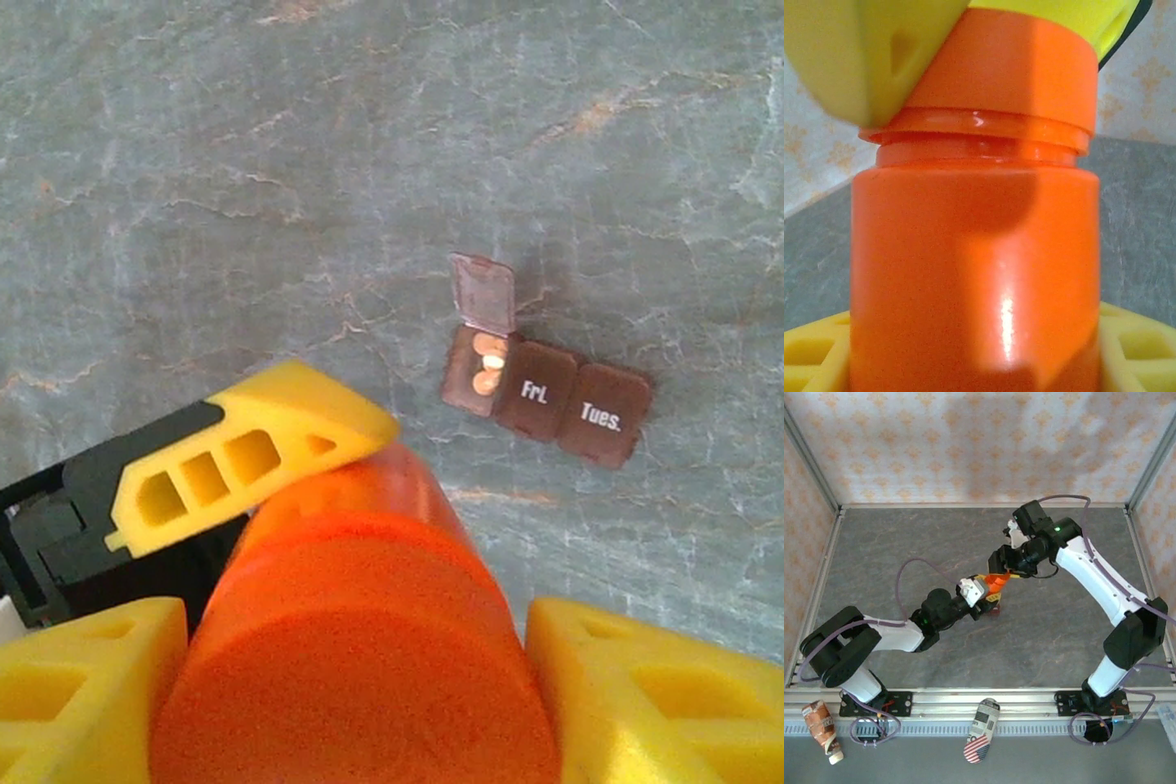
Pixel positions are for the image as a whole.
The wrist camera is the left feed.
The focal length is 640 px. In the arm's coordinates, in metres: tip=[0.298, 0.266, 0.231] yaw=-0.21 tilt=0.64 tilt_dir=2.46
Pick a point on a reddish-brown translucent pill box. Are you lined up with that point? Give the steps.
Reddish-brown translucent pill box: at (545, 393)
Going straight down, the gripper lands at: (360, 626)
Offset right in the image ≈ -0.033 m, ignoring height (the point only appears right of the landing spot because of the viewpoint)
Offset up in the image ≈ 0.001 m
Image right, in the arm's axes = (cos(yaw), sin(yaw)) = (cos(-0.21), sin(-0.21)) = (0.978, -0.208)
Image up, in the arm's axes = (-sin(yaw), cos(yaw)) = (0.208, 0.978)
Move = offset right × image right + offset up × image up = -0.033 × (0.978, -0.208) + 0.001 × (0.208, 0.978) = (-0.032, 0.008) m
New position = tip + move = (0.298, 0.266) + (-0.032, 0.008) = (0.266, 0.274) m
Length of the move = √((-0.032)² + 0.008²) = 0.033 m
Lined up (within 0.02 m)? 0.033 ≥ 0.02, so no
